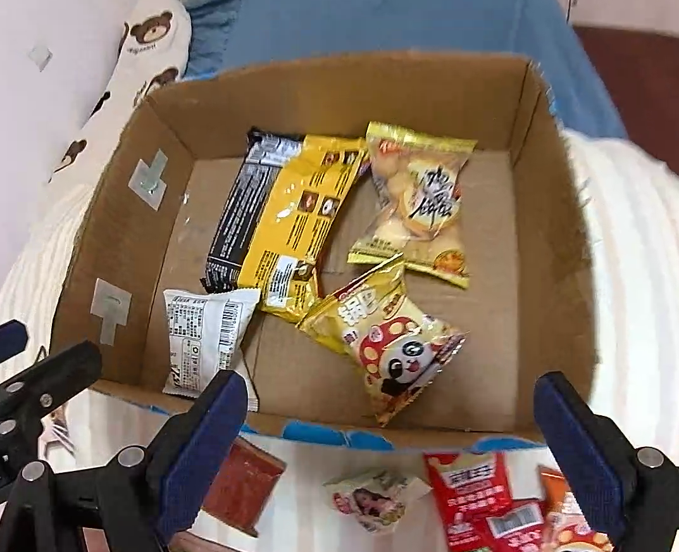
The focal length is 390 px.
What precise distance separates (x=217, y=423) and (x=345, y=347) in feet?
0.56

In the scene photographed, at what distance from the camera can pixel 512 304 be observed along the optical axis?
0.903 feet

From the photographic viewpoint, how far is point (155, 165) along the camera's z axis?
0.34 meters

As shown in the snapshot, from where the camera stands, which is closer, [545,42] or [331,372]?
[331,372]

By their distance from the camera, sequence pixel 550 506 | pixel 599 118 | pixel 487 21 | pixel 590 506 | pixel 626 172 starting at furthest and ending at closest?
pixel 487 21
pixel 599 118
pixel 626 172
pixel 550 506
pixel 590 506

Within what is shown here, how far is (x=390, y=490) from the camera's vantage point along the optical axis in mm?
254

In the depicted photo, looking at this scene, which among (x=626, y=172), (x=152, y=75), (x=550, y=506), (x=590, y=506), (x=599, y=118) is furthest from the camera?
(x=152, y=75)

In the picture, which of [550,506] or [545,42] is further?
[545,42]

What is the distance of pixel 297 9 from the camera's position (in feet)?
3.57

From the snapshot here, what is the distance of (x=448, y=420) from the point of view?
0.26 m

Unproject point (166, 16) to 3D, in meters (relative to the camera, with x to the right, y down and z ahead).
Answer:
(-0.681, -0.941, 1.118)

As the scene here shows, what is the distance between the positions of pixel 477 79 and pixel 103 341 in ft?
1.19

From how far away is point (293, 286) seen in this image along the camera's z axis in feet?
0.95

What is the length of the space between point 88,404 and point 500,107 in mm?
484

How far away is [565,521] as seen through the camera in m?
0.21

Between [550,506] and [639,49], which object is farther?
[639,49]

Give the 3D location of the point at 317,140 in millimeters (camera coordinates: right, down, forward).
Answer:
(-21, -121, 336)

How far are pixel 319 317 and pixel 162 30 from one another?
1392mm

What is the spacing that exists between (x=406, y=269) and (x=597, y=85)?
801 mm

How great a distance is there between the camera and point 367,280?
0.27 meters

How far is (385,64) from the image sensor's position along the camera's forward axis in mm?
259

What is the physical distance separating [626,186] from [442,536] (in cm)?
35.4

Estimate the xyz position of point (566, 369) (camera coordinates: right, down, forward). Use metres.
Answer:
(0.120, 0.052, 0.180)
